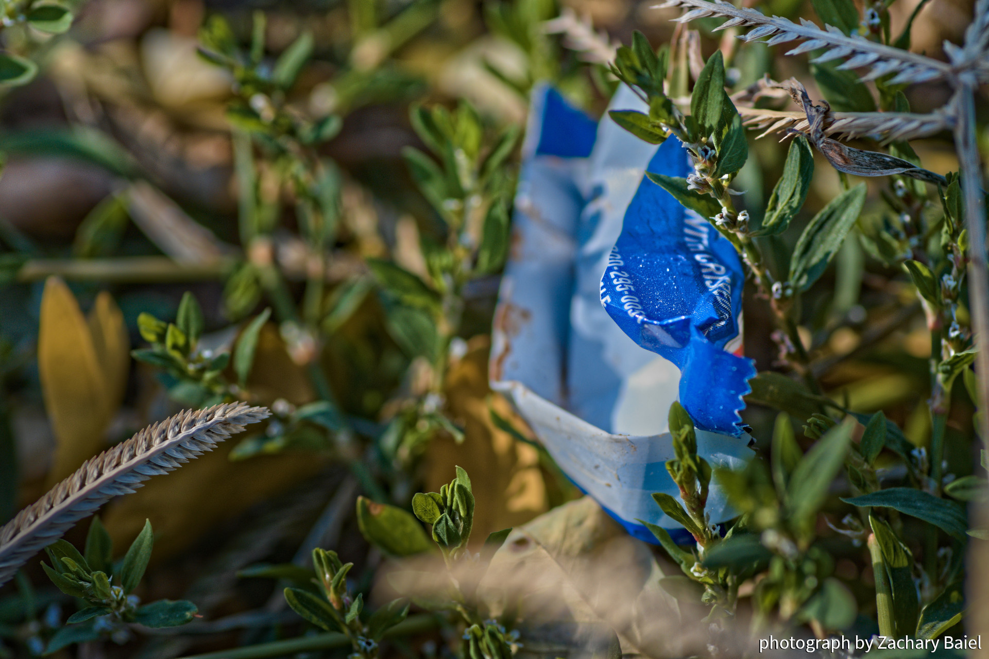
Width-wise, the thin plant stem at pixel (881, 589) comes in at 0.2 centimeters.
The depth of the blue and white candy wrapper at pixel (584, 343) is 16.0 centimeters.
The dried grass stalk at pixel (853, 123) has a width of 0.3 centimeters.
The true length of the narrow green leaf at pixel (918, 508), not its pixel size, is 1.8 centimeters.
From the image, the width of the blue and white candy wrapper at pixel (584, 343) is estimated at 4.1 centimeters.
